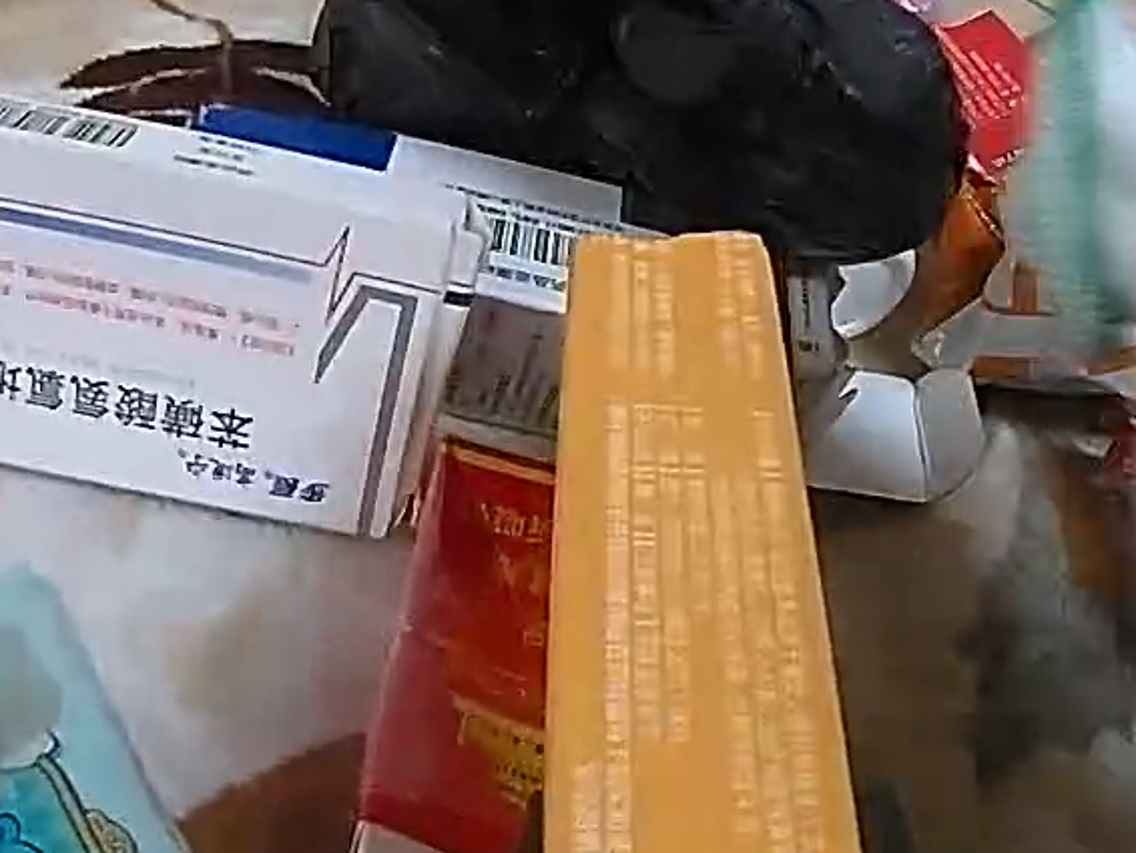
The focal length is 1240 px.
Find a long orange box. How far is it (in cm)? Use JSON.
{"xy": [691, 659], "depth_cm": 9.8}
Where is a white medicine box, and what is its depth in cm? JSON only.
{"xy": [59, 298], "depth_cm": 15.3}
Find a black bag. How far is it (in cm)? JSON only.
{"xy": [641, 77], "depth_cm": 17.4}
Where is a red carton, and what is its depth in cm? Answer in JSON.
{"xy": [480, 659], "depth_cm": 14.9}
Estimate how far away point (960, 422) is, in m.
0.243
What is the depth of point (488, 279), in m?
0.179
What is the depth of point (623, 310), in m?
0.126
